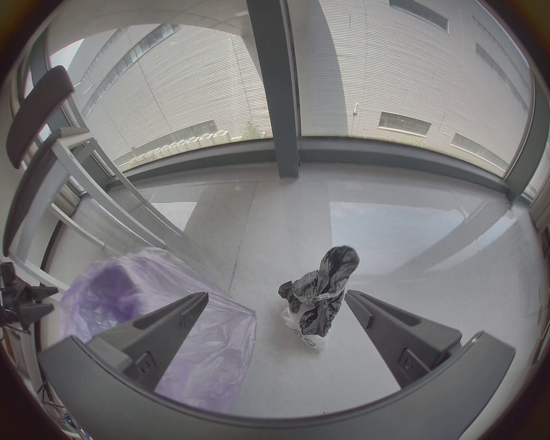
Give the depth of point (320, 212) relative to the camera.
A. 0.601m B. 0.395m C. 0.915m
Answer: B. 0.395m
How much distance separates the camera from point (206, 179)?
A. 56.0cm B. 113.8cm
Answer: A. 56.0cm
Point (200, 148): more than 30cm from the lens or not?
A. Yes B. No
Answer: A. Yes
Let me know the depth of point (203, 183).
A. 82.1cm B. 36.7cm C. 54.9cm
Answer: C. 54.9cm
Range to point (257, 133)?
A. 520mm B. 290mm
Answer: A. 520mm
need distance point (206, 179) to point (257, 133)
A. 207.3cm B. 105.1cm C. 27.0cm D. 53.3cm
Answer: C. 27.0cm
